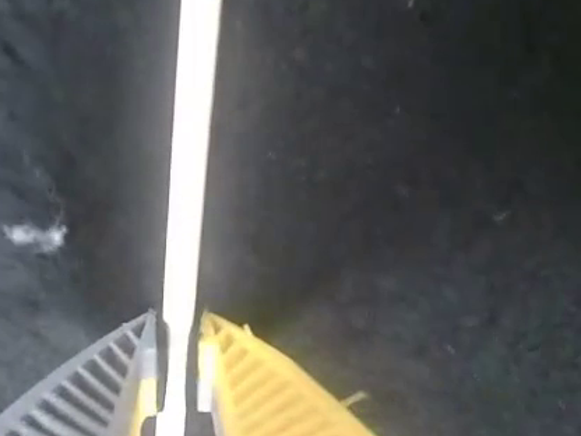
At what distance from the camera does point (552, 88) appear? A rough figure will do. about 10 cm
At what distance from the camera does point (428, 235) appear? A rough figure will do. about 11 cm
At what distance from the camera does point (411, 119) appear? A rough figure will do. about 10 cm
